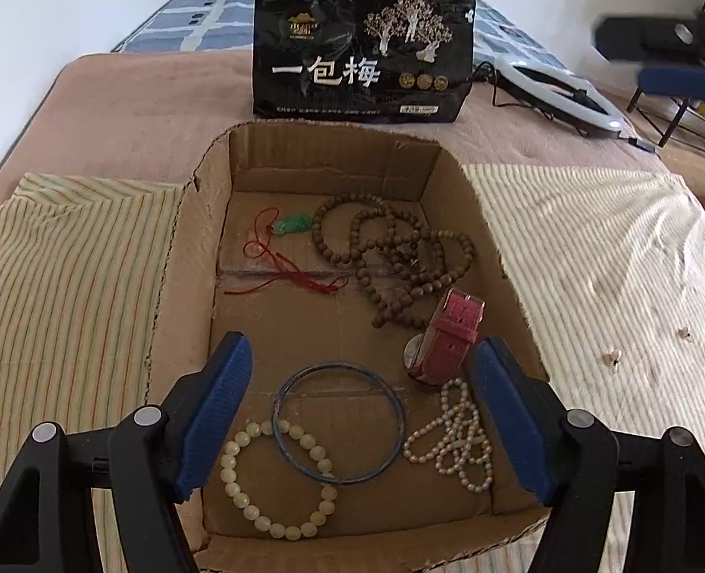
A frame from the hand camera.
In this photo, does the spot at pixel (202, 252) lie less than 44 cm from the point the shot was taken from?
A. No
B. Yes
B. Yes
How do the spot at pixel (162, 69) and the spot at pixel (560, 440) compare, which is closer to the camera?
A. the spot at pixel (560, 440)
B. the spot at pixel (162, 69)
A. the spot at pixel (560, 440)
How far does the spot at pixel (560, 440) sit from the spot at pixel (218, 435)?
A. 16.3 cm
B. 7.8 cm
B. 7.8 cm
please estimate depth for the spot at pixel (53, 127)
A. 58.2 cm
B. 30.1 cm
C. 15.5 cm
B. 30.1 cm
